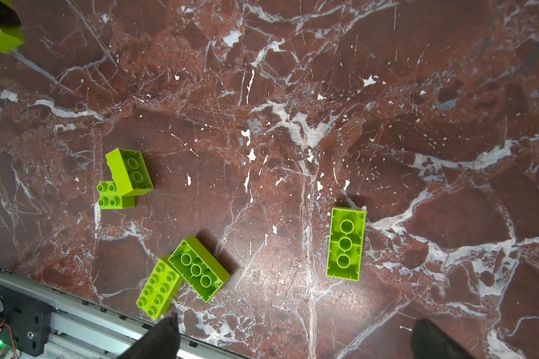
- Which has less clearance from the photo's bottom edge, the long green lego at column 348, row 221 or the lime green lego at column 164, row 283?
A: the lime green lego B: the long green lego
- A
- If a line-scan sensor read this frame column by column starting from the right edge, which would it capture first, the long green lego at column 348, row 221 or the lime green lego at column 164, row 283?
A: the lime green lego B: the long green lego
- B
- Suppose the picture is reflected across a vertical line. Would the lime green lego at column 164, row 283 then sit to the left or right of the long green lego at column 348, row 221?
A: left B: right
- B
- In a NumPy image array indexed as img[row, col] with row 0 at the top, is the row index of the long green lego at column 348, row 221 smaller than that of the lime green lego at column 164, row 283?
A: no B: yes
- B
